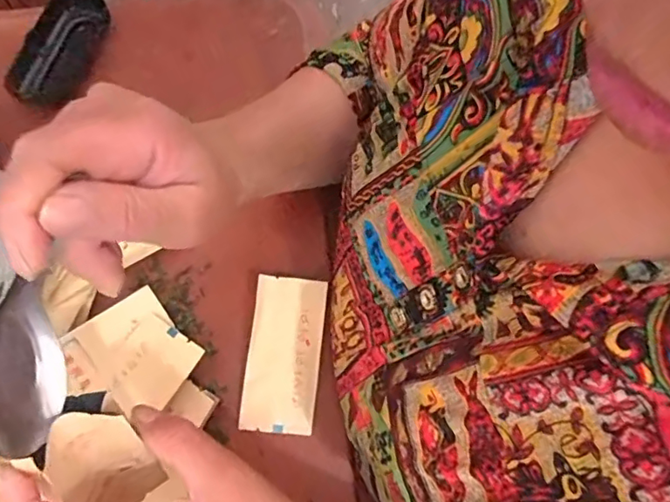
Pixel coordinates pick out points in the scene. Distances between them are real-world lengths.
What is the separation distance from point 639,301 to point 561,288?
2.4 centimetres

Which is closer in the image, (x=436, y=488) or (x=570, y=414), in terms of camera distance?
(x=570, y=414)

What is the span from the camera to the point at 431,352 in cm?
25.4

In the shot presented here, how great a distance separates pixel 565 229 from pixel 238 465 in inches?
7.19

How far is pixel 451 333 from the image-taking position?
0.256 metres

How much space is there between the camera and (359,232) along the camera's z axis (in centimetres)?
30.9

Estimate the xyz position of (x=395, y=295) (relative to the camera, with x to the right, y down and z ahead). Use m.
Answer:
(0.033, 0.024, 0.289)

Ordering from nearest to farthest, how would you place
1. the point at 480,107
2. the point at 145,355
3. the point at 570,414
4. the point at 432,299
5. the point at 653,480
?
the point at 653,480
the point at 570,414
the point at 480,107
the point at 432,299
the point at 145,355

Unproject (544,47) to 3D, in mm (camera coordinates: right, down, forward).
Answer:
(75, -73, 190)

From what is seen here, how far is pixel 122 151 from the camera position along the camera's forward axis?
0.647ft

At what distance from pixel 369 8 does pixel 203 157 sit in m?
1.354

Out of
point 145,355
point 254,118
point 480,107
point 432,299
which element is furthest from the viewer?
point 145,355

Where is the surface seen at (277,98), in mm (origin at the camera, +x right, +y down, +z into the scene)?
(-38, -101, 353)

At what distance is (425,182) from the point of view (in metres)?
0.261

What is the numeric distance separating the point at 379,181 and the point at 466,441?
14.0 centimetres

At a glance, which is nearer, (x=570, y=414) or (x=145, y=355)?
(x=570, y=414)

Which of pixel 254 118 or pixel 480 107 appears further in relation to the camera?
pixel 254 118

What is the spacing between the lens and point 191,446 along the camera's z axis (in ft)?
0.838

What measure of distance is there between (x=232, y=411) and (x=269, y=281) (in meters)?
0.096

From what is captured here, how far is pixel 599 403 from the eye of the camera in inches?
7.16

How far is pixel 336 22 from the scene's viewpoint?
1.407 metres

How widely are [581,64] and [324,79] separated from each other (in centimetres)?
21.2

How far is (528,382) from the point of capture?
0.202m
